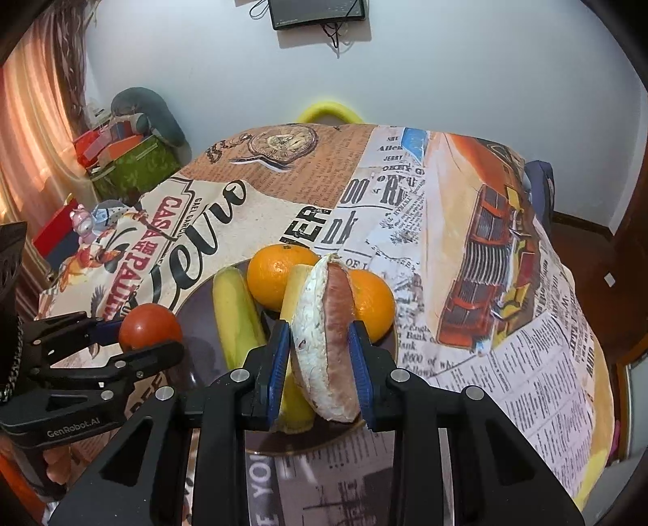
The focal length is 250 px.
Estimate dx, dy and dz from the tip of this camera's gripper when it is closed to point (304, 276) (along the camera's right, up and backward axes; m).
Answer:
(-0.008, 0.032, -0.027)

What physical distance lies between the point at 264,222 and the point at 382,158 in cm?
21.8

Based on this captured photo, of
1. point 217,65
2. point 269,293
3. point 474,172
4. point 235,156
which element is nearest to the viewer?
point 269,293

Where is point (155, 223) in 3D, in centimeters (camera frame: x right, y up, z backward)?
(-25.8, 7.2, -33.8)

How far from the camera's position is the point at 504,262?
223 mm

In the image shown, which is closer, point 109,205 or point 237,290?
point 237,290

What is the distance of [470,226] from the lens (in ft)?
0.83

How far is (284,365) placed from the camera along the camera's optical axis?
0.318 feet

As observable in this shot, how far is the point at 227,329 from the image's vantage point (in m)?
0.17

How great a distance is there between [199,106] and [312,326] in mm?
1497

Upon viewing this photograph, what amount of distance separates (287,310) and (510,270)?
24.1cm

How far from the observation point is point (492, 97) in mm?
721

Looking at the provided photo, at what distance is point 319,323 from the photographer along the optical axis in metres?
0.10

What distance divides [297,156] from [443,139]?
260 millimetres

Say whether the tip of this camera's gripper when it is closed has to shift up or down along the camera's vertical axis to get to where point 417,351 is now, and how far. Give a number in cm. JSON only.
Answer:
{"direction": "down", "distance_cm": 3.0}

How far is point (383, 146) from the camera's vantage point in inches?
15.43

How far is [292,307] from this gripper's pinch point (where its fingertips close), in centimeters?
2.8

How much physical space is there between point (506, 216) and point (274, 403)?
1.126ft

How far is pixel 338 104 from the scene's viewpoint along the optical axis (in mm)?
983

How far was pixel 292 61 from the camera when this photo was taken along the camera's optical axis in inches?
33.66

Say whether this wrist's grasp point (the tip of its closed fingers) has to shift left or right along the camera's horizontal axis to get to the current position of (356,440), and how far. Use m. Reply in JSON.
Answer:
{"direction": "right", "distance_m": 0.027}

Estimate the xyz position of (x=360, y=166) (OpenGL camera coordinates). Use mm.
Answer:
(70, 162, -375)

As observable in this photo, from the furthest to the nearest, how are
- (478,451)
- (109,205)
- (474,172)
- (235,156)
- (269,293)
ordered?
(109,205) > (235,156) > (474,172) > (269,293) > (478,451)

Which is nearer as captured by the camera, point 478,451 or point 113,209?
point 478,451

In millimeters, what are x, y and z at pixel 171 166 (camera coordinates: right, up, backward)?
(-929, 652, -1315)

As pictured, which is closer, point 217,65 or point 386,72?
point 386,72
